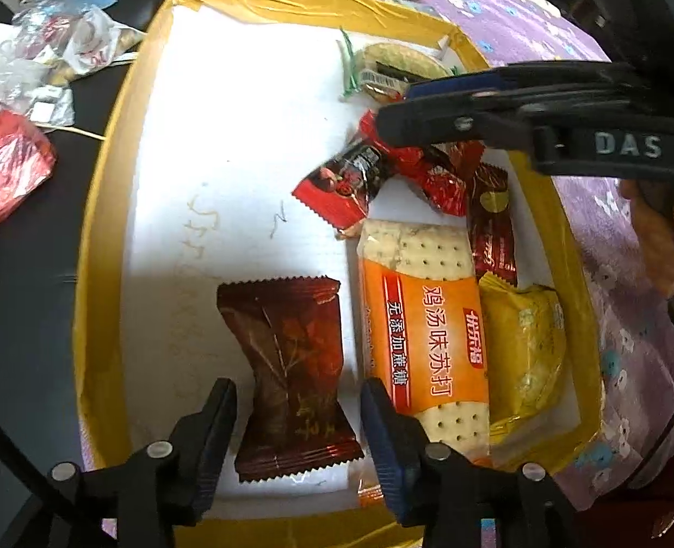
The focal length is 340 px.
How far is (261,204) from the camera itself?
0.508ft

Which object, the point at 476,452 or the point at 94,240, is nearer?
the point at 94,240

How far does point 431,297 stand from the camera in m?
0.14

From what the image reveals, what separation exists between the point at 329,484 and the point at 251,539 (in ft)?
0.14

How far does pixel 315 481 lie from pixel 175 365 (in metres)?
0.08

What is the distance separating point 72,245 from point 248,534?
57.2 centimetres

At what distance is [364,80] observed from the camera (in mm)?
183

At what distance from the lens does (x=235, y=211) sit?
0.492 ft

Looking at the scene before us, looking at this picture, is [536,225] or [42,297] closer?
[536,225]

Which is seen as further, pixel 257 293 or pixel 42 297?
pixel 42 297

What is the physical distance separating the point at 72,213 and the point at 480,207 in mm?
623

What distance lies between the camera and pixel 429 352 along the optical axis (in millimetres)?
131

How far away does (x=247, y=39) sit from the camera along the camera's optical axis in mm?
194

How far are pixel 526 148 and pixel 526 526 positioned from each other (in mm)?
93

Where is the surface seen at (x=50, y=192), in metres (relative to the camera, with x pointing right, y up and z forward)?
(-0.536, 0.174, 0.451)

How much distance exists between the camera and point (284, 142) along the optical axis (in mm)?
170

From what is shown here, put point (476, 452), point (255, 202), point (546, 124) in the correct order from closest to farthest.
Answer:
point (546, 124) < point (476, 452) < point (255, 202)

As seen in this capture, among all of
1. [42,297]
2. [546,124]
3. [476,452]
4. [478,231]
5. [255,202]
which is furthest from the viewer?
[42,297]

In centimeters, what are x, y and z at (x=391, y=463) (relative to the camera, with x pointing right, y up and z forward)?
(1.6, -4.9, 7.6)

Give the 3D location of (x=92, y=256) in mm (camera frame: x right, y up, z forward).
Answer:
(-82, 8, 92)

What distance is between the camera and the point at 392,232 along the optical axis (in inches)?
5.76

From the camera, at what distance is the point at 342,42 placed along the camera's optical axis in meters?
0.21

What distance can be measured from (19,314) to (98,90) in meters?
0.53
